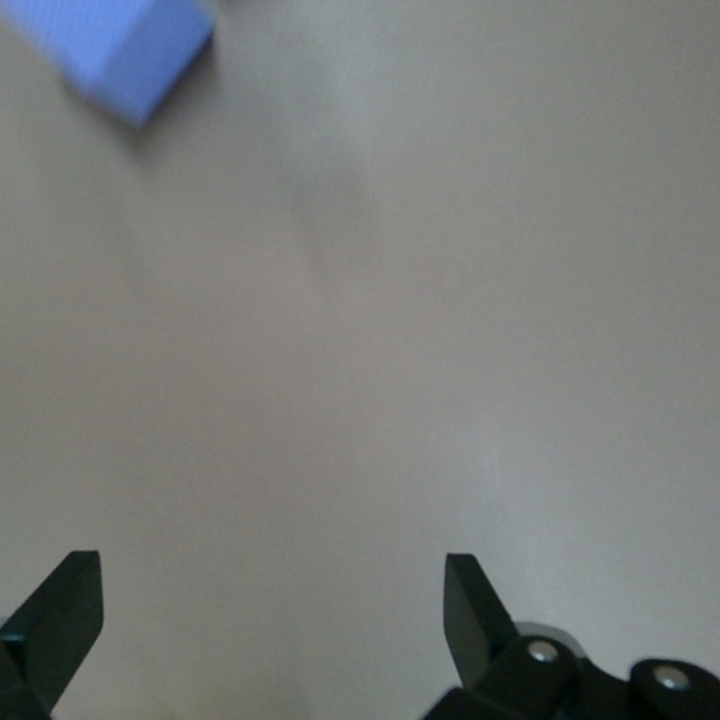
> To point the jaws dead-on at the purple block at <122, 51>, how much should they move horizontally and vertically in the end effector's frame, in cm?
Left 6.9 cm; up 18.8 cm.
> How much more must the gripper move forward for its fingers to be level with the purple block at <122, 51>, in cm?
9.6 cm.
